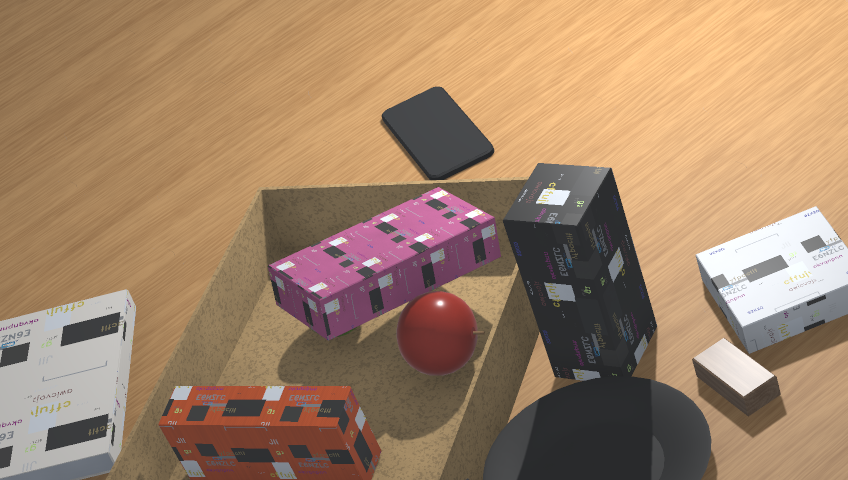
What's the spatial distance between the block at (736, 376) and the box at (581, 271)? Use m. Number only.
0.15
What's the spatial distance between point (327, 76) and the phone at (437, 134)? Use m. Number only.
0.21
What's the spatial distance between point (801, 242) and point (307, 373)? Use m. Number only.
0.46
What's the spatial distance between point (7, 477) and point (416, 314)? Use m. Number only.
0.40
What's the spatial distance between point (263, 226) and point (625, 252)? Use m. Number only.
0.42
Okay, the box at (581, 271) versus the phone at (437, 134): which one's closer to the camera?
box
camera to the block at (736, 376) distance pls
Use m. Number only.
1.74
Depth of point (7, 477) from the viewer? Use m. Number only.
1.90
